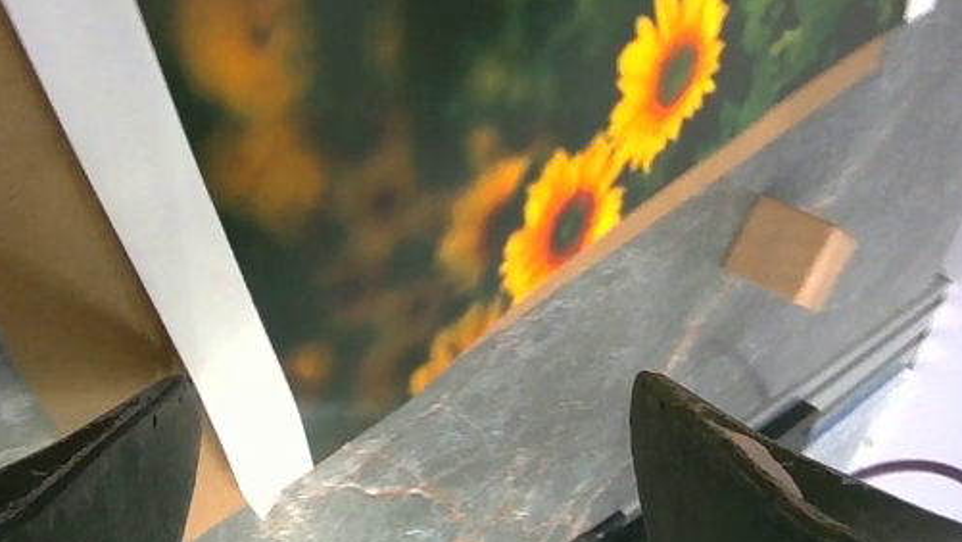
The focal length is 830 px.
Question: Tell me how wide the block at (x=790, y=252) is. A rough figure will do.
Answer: about 4 centimetres

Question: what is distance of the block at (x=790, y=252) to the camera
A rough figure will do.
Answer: about 29 centimetres

